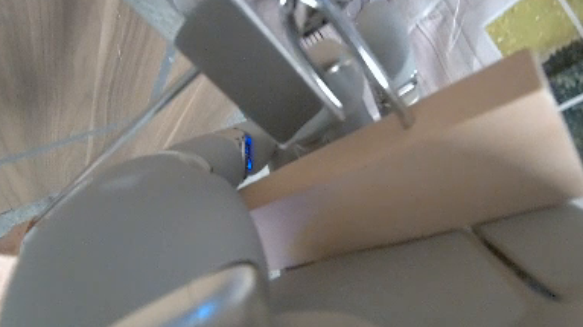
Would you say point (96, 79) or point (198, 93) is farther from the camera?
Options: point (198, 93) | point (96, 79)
point (198, 93)

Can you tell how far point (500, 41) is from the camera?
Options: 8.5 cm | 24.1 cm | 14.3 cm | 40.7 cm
40.7 cm

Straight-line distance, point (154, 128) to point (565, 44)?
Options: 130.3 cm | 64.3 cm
64.3 cm

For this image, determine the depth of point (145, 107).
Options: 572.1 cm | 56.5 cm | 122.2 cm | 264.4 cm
56.5 cm

